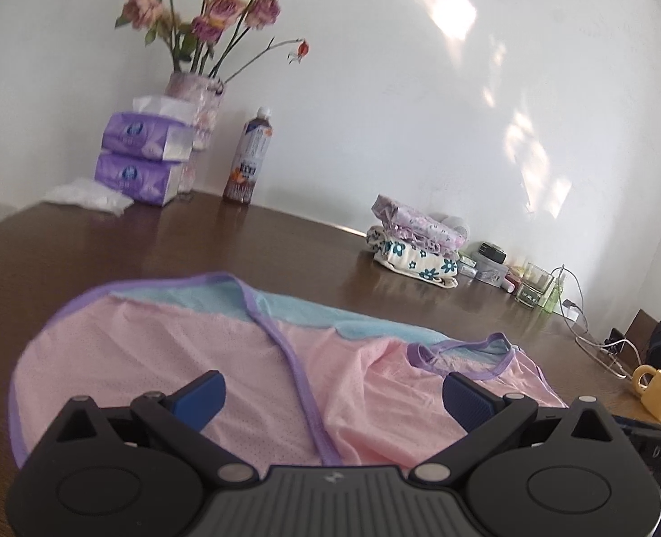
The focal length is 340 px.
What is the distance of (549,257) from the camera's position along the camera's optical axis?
3.165ft

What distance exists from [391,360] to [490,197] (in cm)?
75.7

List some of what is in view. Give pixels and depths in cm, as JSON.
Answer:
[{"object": "pink garment", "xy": [165, 352], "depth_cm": 19.5}]

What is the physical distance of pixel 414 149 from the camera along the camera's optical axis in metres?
0.78

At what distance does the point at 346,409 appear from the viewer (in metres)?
0.20

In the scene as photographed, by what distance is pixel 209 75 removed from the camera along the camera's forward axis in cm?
54.3

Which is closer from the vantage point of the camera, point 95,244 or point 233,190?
point 95,244

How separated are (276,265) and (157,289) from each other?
0.19 metres

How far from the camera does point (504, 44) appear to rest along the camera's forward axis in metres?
0.69

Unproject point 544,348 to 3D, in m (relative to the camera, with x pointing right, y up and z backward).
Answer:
(0.392, -0.138, -0.509)

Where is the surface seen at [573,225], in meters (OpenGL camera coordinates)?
(0.846, 0.167, -0.938)

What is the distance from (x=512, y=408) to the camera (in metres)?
0.08

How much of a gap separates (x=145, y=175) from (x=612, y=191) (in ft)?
4.75

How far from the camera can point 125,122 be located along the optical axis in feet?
1.41

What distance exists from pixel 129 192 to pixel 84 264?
25.2 centimetres

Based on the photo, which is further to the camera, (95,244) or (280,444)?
(95,244)

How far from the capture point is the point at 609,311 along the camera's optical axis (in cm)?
114.3

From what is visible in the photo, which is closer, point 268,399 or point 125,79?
point 268,399
